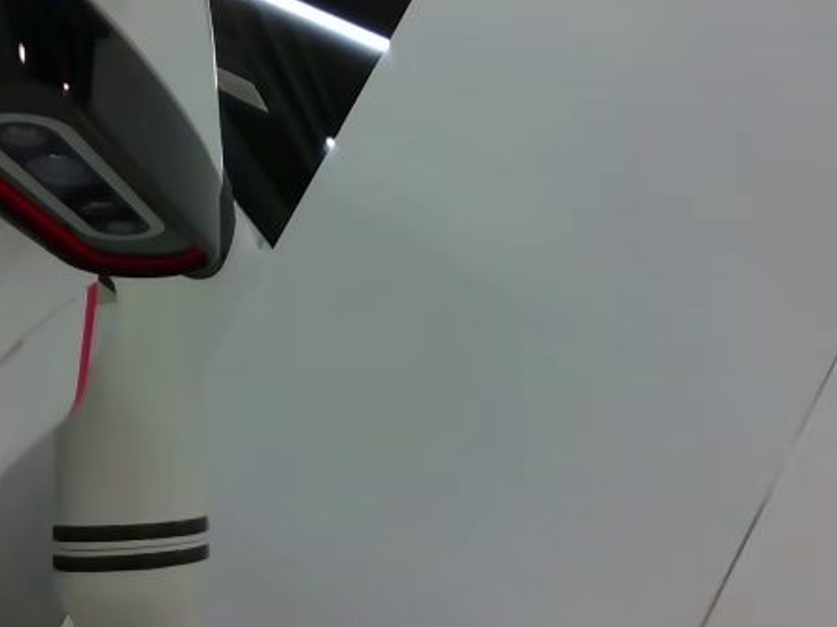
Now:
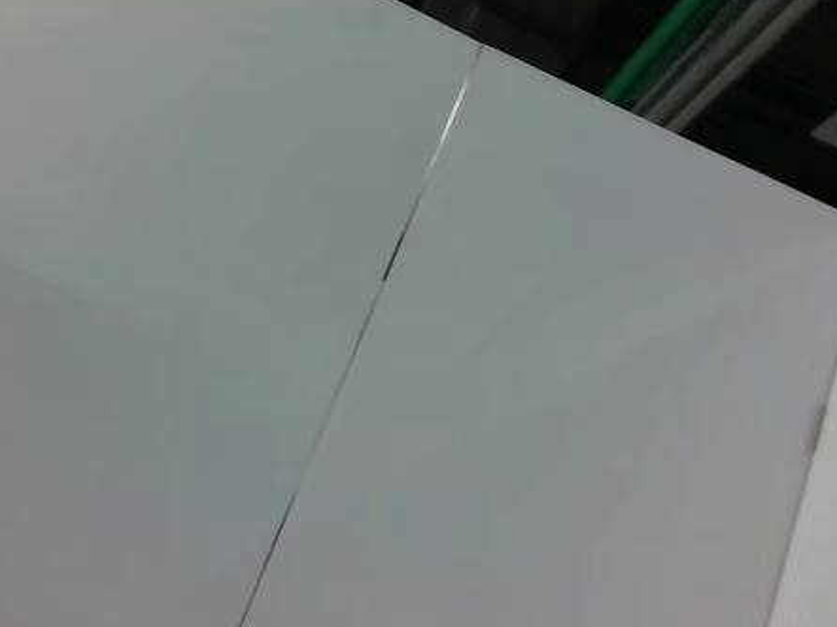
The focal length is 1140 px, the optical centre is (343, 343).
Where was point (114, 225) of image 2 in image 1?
[561, 219]
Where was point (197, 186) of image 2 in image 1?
[653, 176]
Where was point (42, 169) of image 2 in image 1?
[490, 161]
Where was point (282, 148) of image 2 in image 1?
[755, 131]
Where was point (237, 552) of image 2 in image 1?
[680, 579]
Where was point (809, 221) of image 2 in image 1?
out of view
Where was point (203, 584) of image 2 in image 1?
[641, 609]
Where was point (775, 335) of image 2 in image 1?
out of view
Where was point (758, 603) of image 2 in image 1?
out of view
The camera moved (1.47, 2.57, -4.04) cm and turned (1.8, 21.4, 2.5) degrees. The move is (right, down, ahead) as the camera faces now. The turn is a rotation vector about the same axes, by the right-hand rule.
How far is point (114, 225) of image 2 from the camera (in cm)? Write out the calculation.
Match in image 1: (561, 219)
Lens distortion: small
Corrected for the turn = (561, 219) rotated by (-1.8, -21.4, -2.5) degrees = (125, 256)
Parallax in y = 256 - 225 = 31 px
Pixels from centre = 256 - 343 = -87 px
Depth = (focal length * move down - pixels from centre * move ahead) / parallax = (1140 * 2.57 - (-87) * (-4.04)) / 31 = (2929.8 - 351.48) / 31 = 2578.32 / 31 = 83.2 cm
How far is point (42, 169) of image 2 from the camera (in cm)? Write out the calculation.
Match in image 1: (490, 161)
Lens distortion: small
Corrected for the turn = (490, 161) rotated by (-1.8, -21.4, -2.5) degrees = (50, 197)
Parallax in y = 197 - 169 = 28 px
Pixels from centre = 197 - 343 = -146 px
Depth = (focal length * move down - pixels from centre * move ahead) / parallax = (1140 * 2.57 - (-146) * (-4.04)) / 28 = (2929.8 - 589.84) / 28 = 2339.96 / 28 = 83.6 cm
